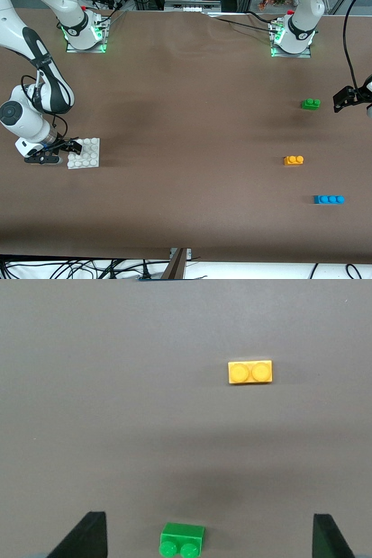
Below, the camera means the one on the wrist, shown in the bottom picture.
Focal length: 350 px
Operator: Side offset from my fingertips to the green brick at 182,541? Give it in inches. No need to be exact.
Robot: left by 3 inches
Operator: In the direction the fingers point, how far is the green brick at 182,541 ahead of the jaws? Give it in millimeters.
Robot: approximately 344 millimeters
